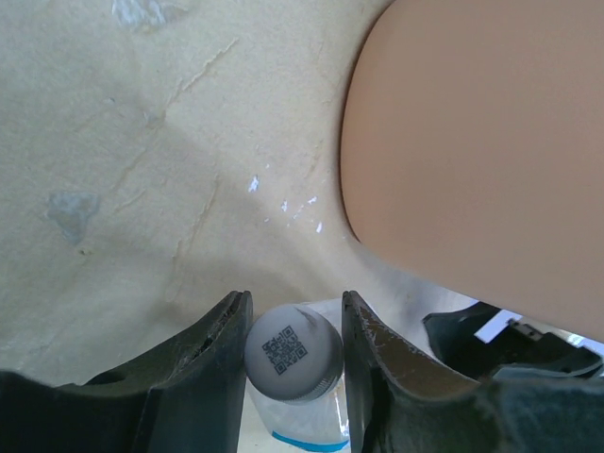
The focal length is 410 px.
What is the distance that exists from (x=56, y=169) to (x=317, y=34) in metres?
0.146

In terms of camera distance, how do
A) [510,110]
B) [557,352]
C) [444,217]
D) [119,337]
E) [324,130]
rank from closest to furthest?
[119,337], [510,110], [444,217], [324,130], [557,352]

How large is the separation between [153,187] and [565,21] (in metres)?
0.178

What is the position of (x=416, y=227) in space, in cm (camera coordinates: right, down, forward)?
(6.7, 0.1, 23.4)

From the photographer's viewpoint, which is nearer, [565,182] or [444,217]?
[565,182]

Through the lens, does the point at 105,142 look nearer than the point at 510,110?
Yes

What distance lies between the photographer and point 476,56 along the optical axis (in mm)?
188

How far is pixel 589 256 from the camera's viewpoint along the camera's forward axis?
0.178m

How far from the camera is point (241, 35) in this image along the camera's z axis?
17.2 cm

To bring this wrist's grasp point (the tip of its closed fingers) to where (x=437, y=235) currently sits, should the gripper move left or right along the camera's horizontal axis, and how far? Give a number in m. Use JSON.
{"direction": "right", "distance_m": 0.078}

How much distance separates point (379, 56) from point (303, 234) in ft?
0.367

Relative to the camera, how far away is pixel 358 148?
241 mm

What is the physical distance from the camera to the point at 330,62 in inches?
8.96

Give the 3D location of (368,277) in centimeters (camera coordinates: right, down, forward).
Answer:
(5.7, 4.4, 34.2)

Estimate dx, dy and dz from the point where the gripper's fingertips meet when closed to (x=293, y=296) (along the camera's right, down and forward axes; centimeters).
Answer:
(-0.3, 1.8, 10.5)

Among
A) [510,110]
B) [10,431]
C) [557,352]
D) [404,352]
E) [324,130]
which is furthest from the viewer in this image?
[557,352]

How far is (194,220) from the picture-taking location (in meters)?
0.175

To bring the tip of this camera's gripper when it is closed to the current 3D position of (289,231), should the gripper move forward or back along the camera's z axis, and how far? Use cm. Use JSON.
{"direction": "forward", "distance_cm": 8.4}

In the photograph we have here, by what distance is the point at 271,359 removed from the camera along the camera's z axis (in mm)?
123

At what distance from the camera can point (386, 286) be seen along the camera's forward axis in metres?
0.380

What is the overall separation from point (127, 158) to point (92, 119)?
1.7cm

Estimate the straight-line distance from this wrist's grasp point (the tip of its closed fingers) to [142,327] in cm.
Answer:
6.7

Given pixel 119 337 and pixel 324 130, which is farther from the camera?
pixel 324 130

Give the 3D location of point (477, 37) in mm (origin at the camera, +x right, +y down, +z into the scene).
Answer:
(83, -89, 188)

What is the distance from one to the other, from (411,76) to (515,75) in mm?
53

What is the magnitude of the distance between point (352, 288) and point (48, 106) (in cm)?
24.5

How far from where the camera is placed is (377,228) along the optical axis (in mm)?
259
